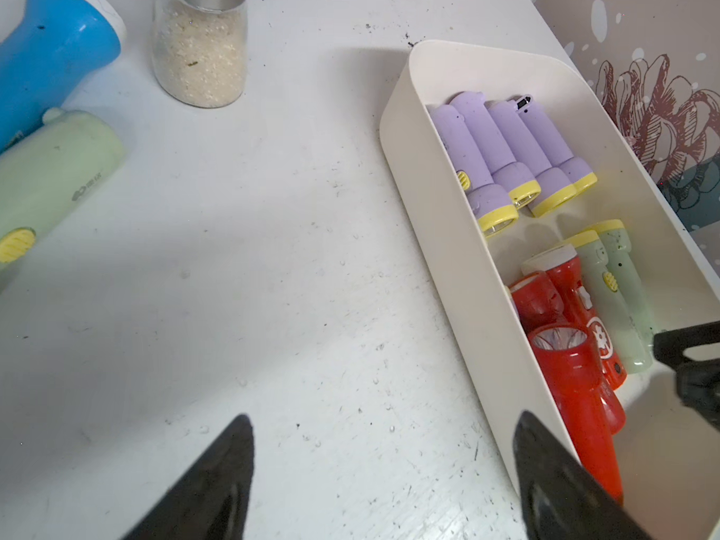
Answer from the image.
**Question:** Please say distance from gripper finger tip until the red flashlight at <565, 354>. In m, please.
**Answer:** 0.191 meters

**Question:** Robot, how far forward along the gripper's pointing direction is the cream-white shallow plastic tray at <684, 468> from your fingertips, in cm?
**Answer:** 9.7 centimeters

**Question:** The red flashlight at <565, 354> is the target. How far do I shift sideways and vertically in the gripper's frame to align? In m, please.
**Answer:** 0.123 meters right and 0.092 meters down

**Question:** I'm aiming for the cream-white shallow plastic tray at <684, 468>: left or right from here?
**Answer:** Right

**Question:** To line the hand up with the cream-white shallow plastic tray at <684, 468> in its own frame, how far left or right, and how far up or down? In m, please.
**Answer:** 0.226 meters right and 0.183 meters down

